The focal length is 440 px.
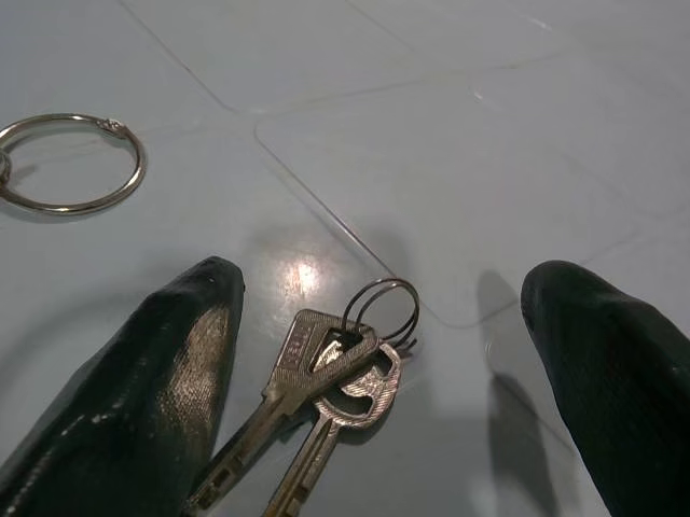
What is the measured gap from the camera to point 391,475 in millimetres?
91

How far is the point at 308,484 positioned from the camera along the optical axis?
3.43 inches

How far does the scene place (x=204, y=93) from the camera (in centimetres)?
15.8

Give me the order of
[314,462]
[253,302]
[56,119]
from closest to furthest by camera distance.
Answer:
[314,462]
[253,302]
[56,119]

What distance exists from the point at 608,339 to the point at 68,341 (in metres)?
0.11

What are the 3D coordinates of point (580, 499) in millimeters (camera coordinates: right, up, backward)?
(52, -53, -94)

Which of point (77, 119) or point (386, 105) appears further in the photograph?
point (386, 105)

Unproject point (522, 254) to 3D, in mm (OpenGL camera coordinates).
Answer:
(57, 1, -138)

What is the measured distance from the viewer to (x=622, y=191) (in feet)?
0.56

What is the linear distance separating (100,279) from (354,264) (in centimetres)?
6.5

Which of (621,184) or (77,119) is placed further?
(621,184)

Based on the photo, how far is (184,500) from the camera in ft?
0.25

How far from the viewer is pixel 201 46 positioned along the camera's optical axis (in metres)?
0.18

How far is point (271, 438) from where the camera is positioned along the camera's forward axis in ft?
0.30

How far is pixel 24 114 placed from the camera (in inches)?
5.27

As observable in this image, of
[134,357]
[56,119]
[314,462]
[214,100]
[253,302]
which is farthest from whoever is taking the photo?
[214,100]

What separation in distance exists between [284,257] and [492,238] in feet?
0.22

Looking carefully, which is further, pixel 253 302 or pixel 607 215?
pixel 607 215

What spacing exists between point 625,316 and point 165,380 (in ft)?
0.24

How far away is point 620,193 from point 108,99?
0.19 meters

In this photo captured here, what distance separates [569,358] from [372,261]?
0.192 feet

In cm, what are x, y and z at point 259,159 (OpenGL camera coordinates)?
(-2.7, 3.1, -14.2)

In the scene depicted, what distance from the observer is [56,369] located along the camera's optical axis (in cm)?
9.2
